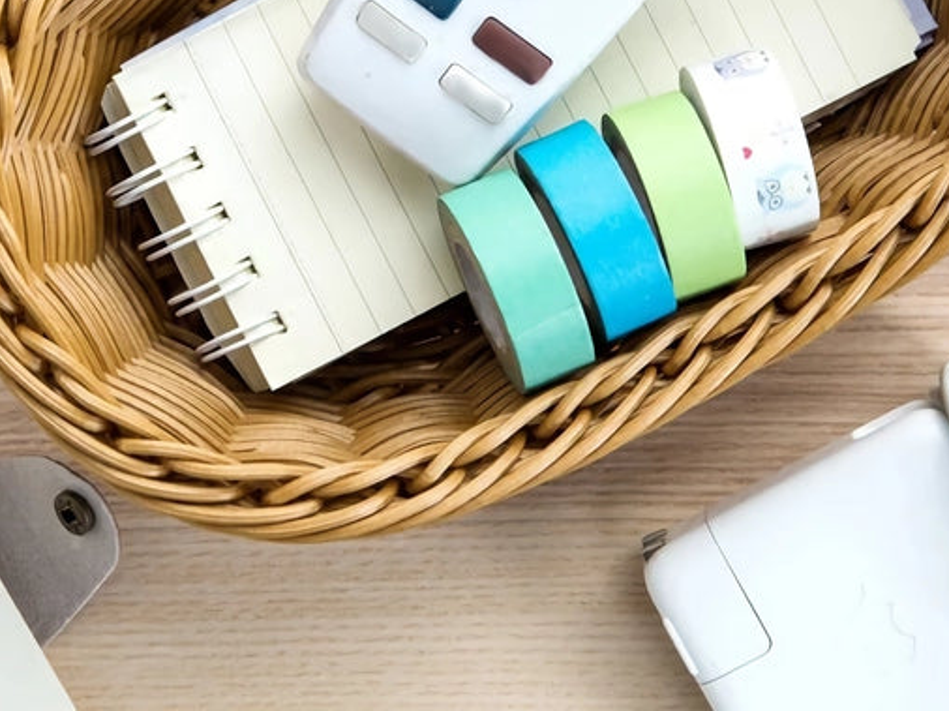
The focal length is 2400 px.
1. does the camera sit more than 100 cm from the washi tape roll at pixel <599, 229>
Reply YES or NO.
NO
2. I'd like the distance from the camera to the spiral notebook at pixel <368, 211>.
51.5 cm
3. How far back from the lens is the mint green tape roll at pixel <516, 280>?
47.5 cm
4. distance from camera to the patterned white tape roll at pixel <756, 143>?
48.5 cm
5. Find the depth of the spot at pixel <257, 87>.
51.4 cm
6. Depth to the spot at pixel <481, 368>, please.
52.4 cm
7. For this image, determine the depth of the spot at pixel <66, 374>.
47.0 cm
